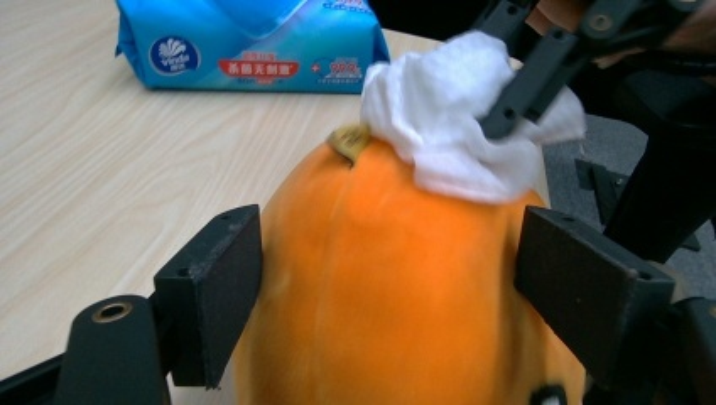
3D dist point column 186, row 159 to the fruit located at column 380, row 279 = 8.0 inches
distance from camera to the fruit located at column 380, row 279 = 3.5 inches
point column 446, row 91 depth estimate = 3.9 inches
